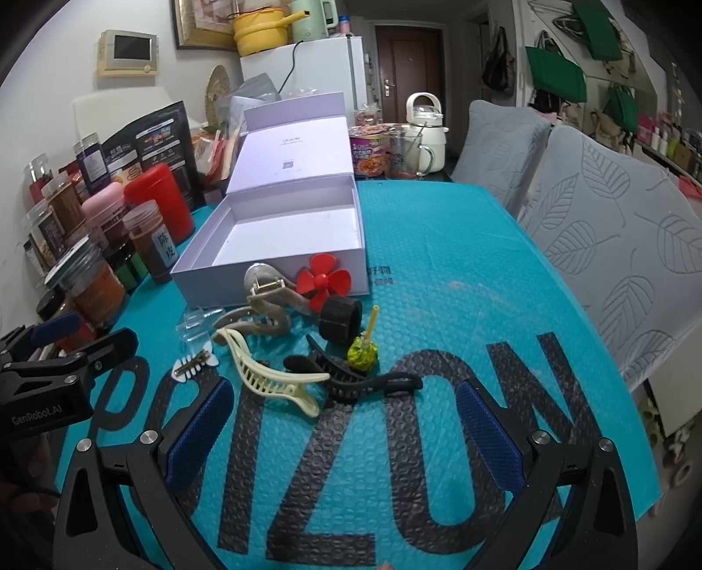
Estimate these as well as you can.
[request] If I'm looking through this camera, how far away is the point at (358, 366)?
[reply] 21.0 cm
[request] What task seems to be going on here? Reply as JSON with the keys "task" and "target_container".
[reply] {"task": "putting small items from the table away", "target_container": "open box"}
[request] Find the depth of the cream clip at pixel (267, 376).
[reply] 20.1 cm
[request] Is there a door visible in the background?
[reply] Yes, there is a door at the back of the room.
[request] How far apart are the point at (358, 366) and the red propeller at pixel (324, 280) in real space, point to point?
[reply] 8.3 cm
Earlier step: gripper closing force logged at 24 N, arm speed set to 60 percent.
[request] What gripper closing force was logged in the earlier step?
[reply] 24 N
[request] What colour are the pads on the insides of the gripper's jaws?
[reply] The pads on the gripper's jaws are dark blue.
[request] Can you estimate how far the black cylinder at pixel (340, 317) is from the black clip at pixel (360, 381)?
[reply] 5.4 cm
